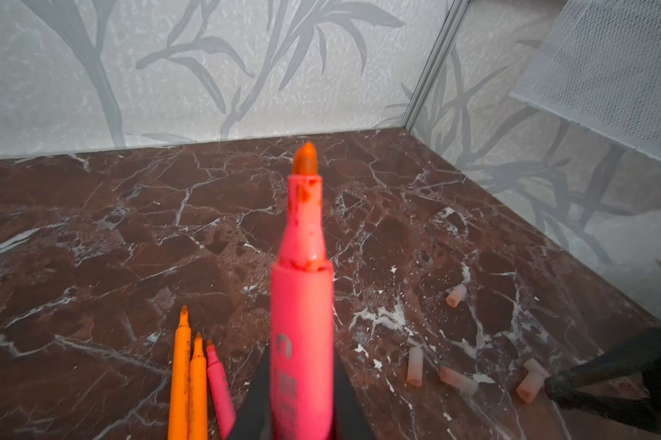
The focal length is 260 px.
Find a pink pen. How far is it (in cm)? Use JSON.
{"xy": [303, 295], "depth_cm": 5.7}
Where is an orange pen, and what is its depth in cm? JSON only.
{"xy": [181, 349], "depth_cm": 25.6}
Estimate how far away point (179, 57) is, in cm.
46.8
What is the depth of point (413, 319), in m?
0.345
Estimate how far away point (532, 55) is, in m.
0.573
